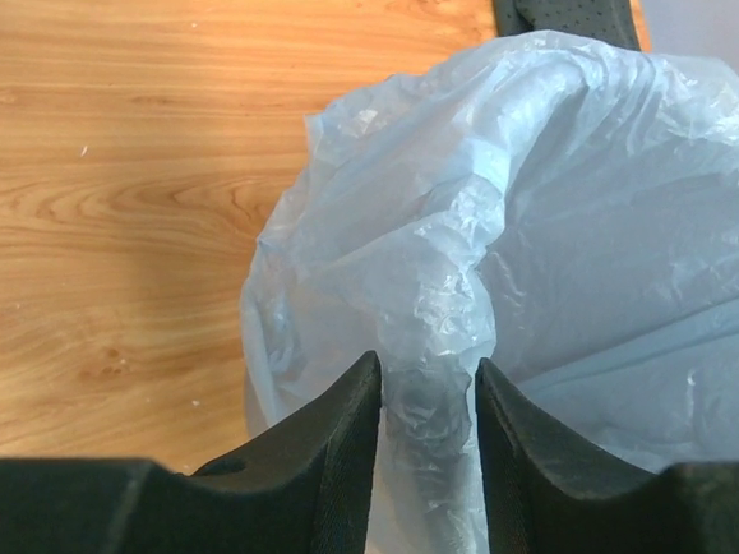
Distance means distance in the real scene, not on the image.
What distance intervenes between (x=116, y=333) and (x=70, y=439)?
6.6cm

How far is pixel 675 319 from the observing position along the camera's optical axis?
0.946ft

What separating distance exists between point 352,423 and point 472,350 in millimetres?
46

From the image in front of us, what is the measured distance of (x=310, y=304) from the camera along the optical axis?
0.175 m

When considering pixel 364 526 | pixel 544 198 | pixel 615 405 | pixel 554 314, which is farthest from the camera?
pixel 554 314

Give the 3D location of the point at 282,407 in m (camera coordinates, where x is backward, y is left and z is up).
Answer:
(-0.202, 0.031, -0.047)

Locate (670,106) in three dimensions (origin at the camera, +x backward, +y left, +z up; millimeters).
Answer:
(-213, -122, 69)

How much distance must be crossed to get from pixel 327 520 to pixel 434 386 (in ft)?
0.196

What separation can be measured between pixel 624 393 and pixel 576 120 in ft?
0.598

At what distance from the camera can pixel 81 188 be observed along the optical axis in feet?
1.192

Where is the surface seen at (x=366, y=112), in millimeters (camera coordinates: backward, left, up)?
(-196, 0, 57)

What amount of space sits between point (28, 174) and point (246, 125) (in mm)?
142

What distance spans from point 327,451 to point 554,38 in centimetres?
16.7

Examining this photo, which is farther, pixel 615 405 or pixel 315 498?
pixel 615 405

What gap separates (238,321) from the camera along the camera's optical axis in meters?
0.391

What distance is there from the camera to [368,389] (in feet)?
0.402

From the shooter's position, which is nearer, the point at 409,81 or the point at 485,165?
the point at 485,165

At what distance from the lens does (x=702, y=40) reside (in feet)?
2.285

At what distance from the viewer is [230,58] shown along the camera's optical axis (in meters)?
0.426

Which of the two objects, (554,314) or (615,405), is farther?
(554,314)

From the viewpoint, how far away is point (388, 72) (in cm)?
49.1

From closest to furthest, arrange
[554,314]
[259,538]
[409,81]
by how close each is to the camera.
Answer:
[259,538]
[409,81]
[554,314]

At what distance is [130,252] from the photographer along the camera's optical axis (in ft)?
1.210
